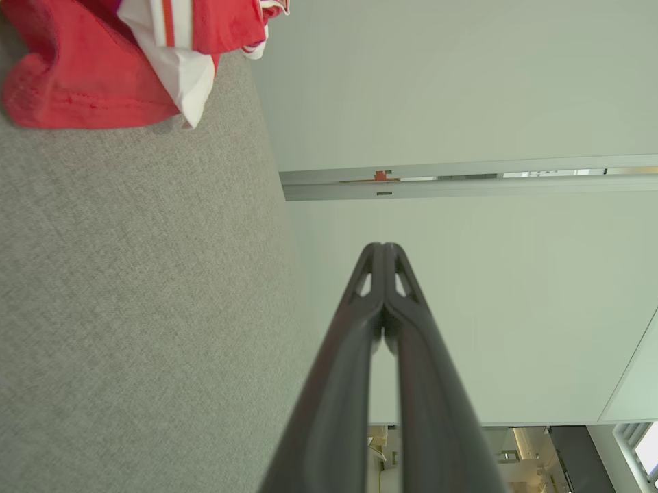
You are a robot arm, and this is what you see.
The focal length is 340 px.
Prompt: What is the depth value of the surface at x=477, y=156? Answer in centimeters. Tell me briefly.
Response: About 66.4 cm from the camera.

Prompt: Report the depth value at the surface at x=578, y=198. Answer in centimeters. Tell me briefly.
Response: Roughly 66.3 cm from the viewpoint.

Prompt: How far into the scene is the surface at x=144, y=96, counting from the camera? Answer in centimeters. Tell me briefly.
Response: I'd say 18.3 cm.

